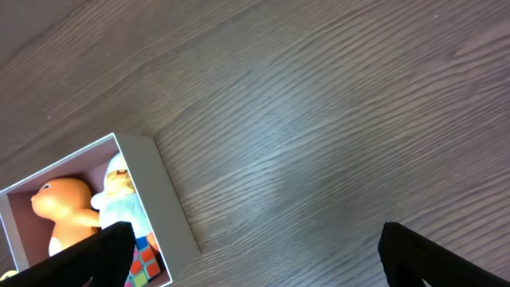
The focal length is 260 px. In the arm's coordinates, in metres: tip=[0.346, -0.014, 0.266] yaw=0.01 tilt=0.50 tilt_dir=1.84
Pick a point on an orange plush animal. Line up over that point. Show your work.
Orange plush animal: at (60, 202)
Going straight down, the gripper lands at: (280, 177)
Gap right in the image ~ -0.304 m
Gap up in the image ~ -0.037 m
Image right, in the arm's axes = (cos(yaw), sin(yaw)) = (cos(0.01), sin(0.01)) = (1.000, 0.010)
Image up, in the arm's axes = (-sin(yaw), cos(yaw)) = (-0.010, 1.000)
Move = gap right * image right + gap up * image up = -0.304 * (1.000, 0.010) + (-0.037) * (-0.010, 1.000) = (-0.304, -0.040) m
Target = tip + move = (0.346, -0.014) + (-0.304, -0.040) = (0.042, -0.054) m
Distance to move = sqrt((-0.304)**2 + (-0.040)**2) = 0.307 m
Lined up before moving (within 0.02 m)? 0.307 >= 0.02, so no
